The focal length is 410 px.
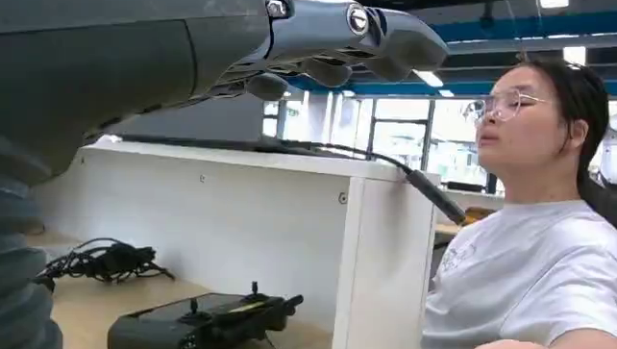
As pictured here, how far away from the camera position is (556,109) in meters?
0.676

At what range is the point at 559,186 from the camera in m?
0.702

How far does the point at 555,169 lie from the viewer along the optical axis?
69.6 centimetres

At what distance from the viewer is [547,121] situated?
2.218ft

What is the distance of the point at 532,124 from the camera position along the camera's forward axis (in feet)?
2.240
